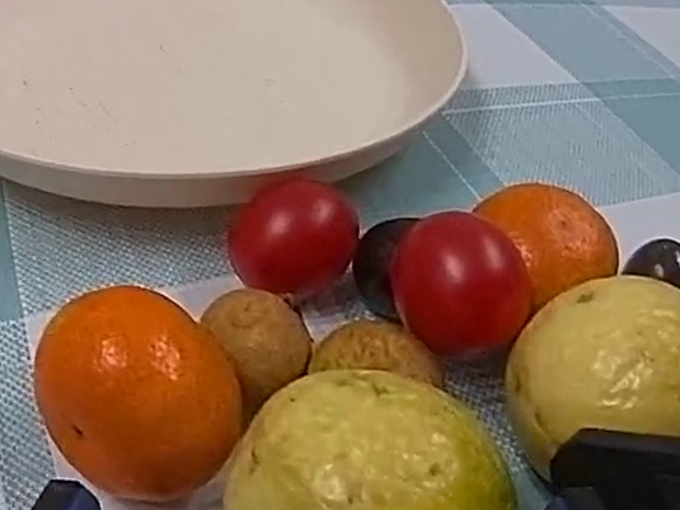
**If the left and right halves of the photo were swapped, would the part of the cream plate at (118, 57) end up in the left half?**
No

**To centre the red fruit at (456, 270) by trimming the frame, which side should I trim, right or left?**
Left

